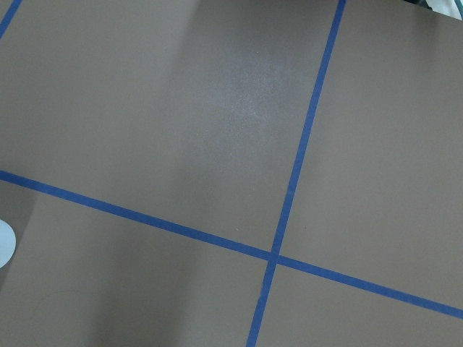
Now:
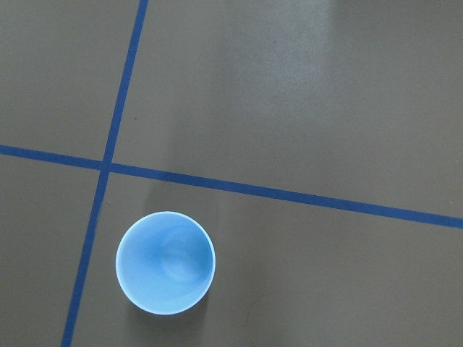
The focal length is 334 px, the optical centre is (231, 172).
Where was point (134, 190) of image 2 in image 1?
out of view
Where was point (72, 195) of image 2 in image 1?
out of view
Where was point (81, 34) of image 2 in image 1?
out of view
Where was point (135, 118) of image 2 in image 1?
out of view
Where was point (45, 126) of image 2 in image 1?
out of view
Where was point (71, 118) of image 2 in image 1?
out of view
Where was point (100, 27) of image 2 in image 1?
out of view
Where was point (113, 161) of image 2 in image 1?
out of view
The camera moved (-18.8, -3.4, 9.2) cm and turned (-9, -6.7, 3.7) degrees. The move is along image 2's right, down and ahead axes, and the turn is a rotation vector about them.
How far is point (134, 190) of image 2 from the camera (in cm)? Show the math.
In image 1: out of view, so can't triangulate
Estimated depth ≈ 31.3 cm
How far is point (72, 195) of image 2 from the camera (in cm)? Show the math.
In image 1: out of view, so can't triangulate
Estimated depth ≈ 31.5 cm
